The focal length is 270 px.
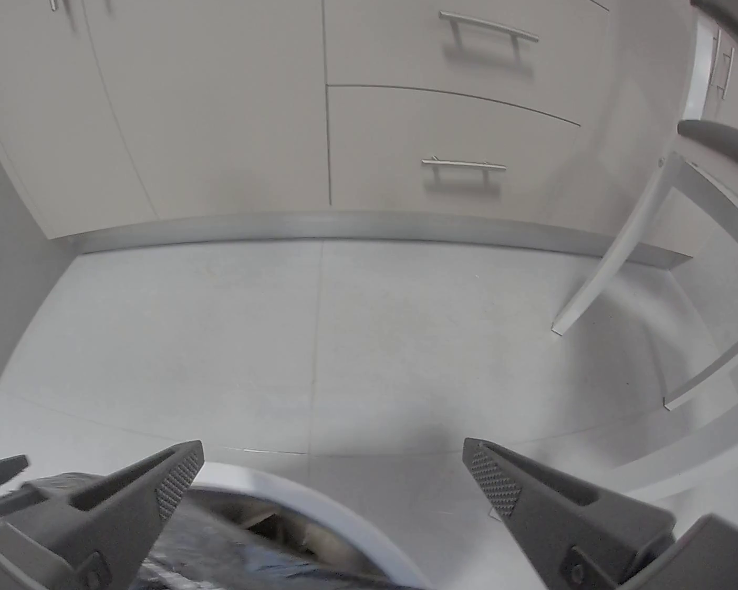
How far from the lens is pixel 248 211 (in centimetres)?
49.0

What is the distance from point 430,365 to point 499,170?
0.354 m

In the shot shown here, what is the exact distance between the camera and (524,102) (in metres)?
0.367

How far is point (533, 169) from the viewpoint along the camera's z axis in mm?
457

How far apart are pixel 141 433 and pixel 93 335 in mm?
278

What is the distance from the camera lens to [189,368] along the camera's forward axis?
1.237 feet

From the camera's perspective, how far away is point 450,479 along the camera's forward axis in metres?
0.315

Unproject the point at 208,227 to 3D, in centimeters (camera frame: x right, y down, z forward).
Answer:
(-36.4, -16.3, 55.1)

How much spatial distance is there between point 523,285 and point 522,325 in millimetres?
118

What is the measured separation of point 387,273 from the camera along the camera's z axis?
1.852 feet

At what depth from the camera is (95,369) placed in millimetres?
338

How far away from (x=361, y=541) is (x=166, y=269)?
2.154 feet

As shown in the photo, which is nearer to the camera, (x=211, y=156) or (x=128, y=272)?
(x=211, y=156)

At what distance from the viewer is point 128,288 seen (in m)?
0.473

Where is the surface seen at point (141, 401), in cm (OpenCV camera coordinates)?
(-36.2, 17.1, 32.2)

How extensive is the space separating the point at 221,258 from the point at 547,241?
2.630 ft

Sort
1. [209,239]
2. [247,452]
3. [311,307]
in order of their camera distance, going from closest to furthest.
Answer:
[247,452] < [311,307] < [209,239]

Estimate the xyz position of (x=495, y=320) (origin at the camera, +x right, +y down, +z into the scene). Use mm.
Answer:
(244, 46, 505)

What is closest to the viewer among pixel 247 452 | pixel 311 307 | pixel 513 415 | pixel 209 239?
pixel 247 452

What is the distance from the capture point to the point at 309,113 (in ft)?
1.217

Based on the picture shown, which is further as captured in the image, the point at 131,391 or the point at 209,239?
the point at 209,239

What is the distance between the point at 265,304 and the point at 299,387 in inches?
7.09

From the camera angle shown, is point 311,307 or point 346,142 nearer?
point 346,142
